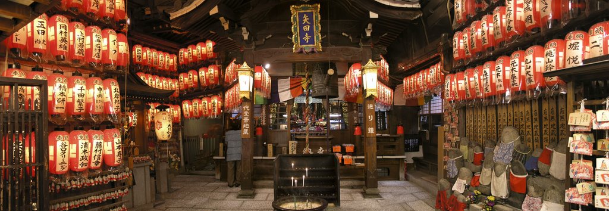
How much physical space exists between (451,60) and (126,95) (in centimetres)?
983

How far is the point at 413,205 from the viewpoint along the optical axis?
8.91 m

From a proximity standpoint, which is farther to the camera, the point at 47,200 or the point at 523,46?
the point at 523,46

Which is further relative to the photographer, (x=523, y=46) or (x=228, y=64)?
(x=228, y=64)

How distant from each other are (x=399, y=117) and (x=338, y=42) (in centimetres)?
557

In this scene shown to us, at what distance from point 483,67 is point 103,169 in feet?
27.1

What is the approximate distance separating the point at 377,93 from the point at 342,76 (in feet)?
13.0

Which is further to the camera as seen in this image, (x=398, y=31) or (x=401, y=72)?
(x=401, y=72)

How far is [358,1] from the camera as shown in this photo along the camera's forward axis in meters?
9.43

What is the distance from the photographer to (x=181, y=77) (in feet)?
55.7

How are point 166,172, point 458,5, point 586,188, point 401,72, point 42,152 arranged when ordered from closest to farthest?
1. point 586,188
2. point 42,152
3. point 458,5
4. point 166,172
5. point 401,72

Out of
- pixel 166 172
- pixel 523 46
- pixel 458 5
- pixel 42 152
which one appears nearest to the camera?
pixel 42 152

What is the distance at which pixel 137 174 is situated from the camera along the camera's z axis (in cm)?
890

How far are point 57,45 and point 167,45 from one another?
1150 centimetres

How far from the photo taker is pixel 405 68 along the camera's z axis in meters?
13.4

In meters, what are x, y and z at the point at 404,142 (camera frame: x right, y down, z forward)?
(4.26, 1.59, 13.85)

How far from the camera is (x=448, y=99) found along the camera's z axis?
812cm

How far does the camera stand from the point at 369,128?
1025 centimetres

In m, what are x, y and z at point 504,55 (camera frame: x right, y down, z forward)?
(3.89, -0.97, 6.30)

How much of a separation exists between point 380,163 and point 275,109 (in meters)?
5.30

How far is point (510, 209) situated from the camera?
19.0 feet

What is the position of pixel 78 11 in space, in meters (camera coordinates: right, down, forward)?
(-4.70, -1.96, 6.74)

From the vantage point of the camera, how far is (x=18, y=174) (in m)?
4.87
